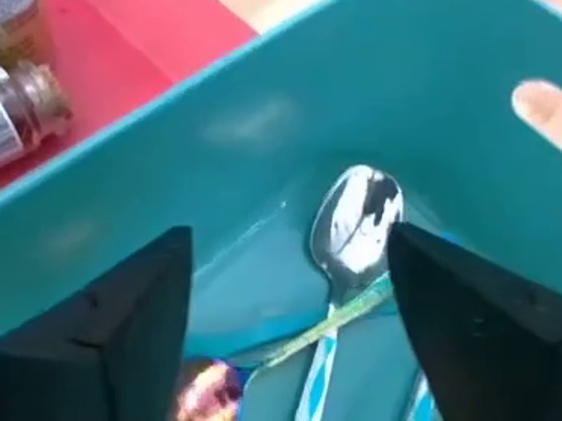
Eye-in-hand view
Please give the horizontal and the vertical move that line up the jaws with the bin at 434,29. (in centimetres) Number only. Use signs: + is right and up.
6.7, 3.6
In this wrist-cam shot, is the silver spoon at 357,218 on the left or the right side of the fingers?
right
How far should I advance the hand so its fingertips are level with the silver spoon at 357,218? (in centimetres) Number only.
10.6
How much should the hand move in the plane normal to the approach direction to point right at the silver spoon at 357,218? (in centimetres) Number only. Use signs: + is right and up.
4.3, -5.0
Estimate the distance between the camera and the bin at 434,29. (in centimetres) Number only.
19.5
